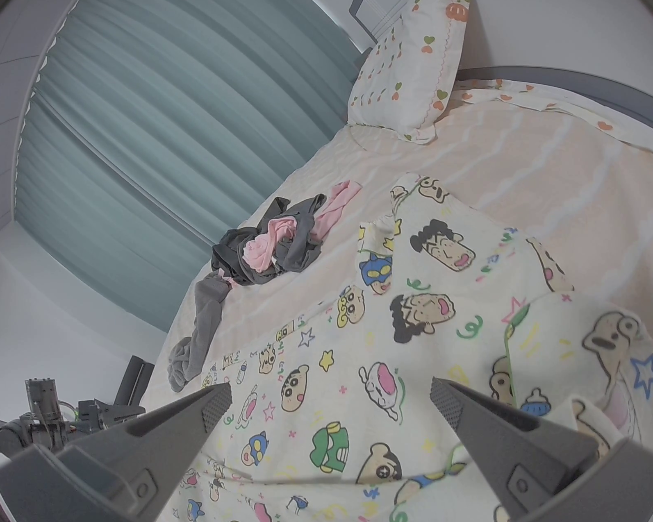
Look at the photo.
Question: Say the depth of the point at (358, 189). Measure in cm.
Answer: Approximately 41.8 cm.

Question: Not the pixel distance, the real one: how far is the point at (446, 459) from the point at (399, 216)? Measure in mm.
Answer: About 219 mm.

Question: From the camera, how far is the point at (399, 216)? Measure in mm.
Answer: I'd estimate 223 mm.

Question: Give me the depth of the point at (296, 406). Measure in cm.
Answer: Approximately 19.9 cm.

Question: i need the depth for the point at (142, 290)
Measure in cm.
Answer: Around 175.6 cm.

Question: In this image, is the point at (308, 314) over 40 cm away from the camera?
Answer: no

